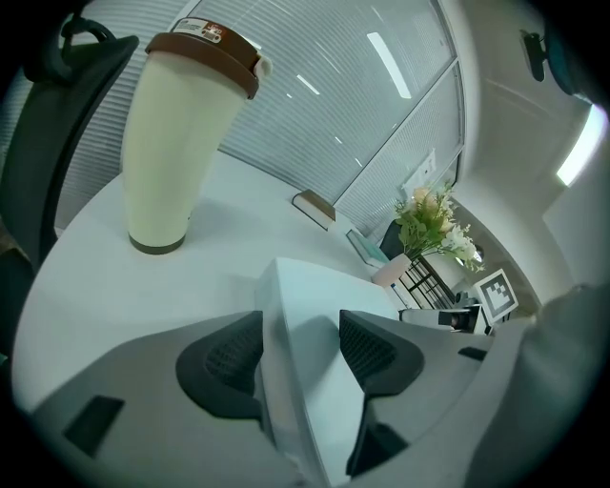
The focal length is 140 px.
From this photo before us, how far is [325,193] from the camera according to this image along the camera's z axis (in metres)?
0.88

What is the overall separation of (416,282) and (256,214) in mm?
3194

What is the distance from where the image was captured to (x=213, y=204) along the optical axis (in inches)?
9.15

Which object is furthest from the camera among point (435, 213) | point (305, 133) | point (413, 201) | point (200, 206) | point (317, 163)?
point (317, 163)

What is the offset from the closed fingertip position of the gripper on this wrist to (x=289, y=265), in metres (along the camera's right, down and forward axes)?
(-0.021, -0.033, 0.014)

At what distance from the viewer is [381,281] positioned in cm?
40.4

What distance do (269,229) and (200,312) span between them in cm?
20.4

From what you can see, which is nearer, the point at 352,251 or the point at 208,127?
the point at 208,127

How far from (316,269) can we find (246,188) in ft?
1.11

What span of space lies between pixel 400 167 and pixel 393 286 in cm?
99.1

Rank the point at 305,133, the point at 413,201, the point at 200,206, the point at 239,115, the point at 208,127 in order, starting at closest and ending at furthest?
the point at 208,127
the point at 200,206
the point at 413,201
the point at 239,115
the point at 305,133

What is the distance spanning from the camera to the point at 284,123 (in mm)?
512

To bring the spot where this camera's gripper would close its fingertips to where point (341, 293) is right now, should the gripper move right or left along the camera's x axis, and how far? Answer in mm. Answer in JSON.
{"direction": "right", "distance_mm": 27}

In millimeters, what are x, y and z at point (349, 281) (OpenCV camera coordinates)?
(48, 42, 150)

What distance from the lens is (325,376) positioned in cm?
7.4

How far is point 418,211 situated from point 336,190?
0.66 metres

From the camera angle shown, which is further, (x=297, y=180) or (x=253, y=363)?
(x=297, y=180)

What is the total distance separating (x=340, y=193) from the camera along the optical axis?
0.93m

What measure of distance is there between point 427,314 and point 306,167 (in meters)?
0.76

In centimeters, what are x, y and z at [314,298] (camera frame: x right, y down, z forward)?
(0.8, 4.5, 11.2)

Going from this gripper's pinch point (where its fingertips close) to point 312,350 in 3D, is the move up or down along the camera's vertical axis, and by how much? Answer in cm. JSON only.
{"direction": "down", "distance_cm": 2.0}

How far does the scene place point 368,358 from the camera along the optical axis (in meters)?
0.06

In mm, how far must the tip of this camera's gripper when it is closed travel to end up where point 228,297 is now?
95

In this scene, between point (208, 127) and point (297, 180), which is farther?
point (297, 180)

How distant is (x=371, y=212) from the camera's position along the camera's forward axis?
4.037ft

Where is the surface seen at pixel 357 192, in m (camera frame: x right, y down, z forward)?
(0.385, -0.366, 0.981)

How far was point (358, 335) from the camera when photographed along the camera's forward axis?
0.235ft
